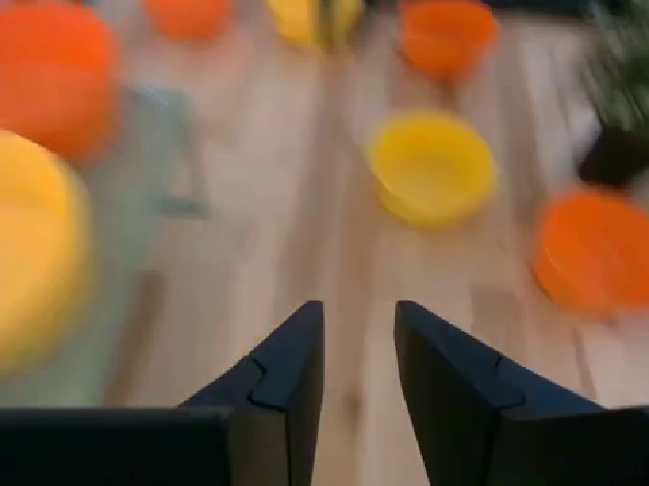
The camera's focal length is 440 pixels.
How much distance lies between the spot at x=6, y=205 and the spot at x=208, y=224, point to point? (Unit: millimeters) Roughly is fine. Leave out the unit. 201
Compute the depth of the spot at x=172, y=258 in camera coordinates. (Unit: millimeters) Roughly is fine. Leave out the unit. 387
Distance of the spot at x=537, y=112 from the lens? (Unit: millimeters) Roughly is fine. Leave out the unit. 523
